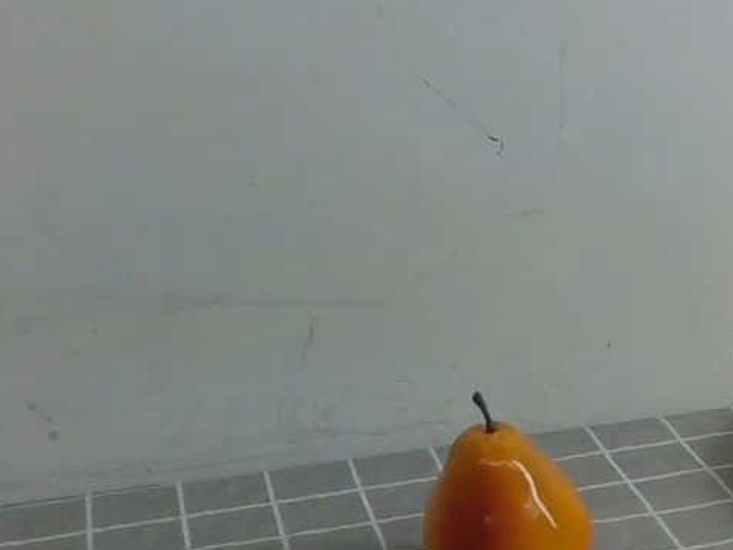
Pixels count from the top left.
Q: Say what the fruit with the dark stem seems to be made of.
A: Possibly glossy plastic or wax
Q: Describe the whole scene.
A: A shiny orange pear with a dark stem stands on a grey surface marked with white grid lines, its lower part cut off by the bottom of the photo. Behind it is a plain, pale upright surface with scuffs and scratches. A small part of something dark shows at the right edge.
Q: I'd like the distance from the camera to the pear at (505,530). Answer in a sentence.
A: From the viewpoint of this photo, the pear at (505,530) is 60.4 cm away.
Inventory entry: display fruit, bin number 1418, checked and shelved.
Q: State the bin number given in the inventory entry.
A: 1418
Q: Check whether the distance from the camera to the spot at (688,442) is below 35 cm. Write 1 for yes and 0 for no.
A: 0
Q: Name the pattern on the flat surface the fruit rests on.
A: A grid of white lines on grey
